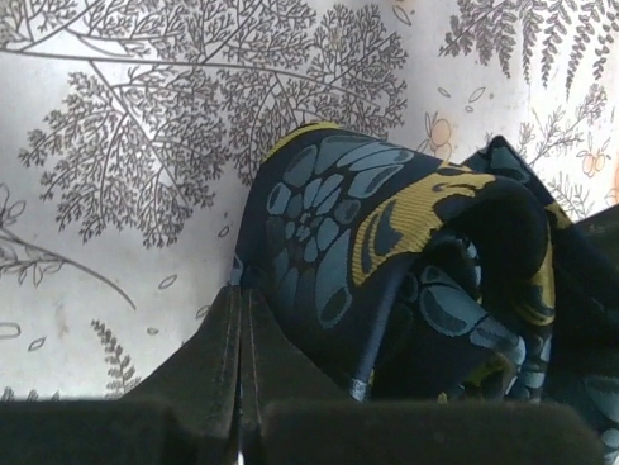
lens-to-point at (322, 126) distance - 6.3 in.
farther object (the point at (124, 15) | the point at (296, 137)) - The point at (296, 137).
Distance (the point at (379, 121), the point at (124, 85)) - 3.4 in.
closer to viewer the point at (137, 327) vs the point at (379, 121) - The point at (137, 327).
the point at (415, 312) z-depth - 4.7 in.
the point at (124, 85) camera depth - 5.0 in.
